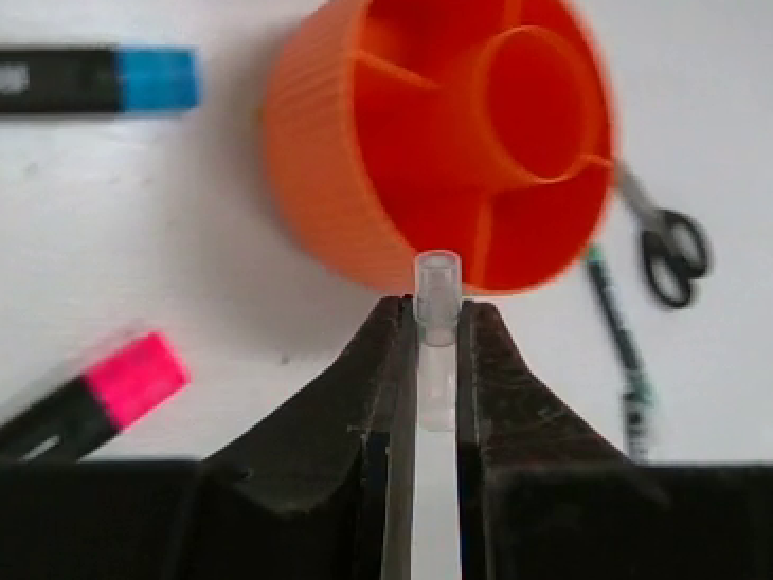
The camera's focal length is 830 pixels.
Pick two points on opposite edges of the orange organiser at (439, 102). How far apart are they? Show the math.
Real span ~ 15.9 cm
Edge pixels: (263, 117), (613, 117)
Apparent span = 613 - 263 = 350 px
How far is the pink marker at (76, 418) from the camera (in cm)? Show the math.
Real span ~ 2.6 cm
Edge pixels: (57, 390), (96, 447)
Apparent span = sqrt((96 - 57)**2 + (447 - 390)**2) = 69 px
Distance from the camera = focal length * real span / apparent span = 830 * 2.6 / 69 = 31.3 cm
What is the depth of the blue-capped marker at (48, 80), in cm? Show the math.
Real span ~ 2.5 cm
Edge pixels: (48, 48), (49, 113)
Apparent span = sqrt((49 - 48)**2 + (113 - 48)**2) = 65 px
Distance from the camera = focal length * real span / apparent span = 830 * 2.5 / 65 = 31.9 cm
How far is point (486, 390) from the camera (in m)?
0.098
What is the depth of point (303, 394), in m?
0.098
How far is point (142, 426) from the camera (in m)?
0.330
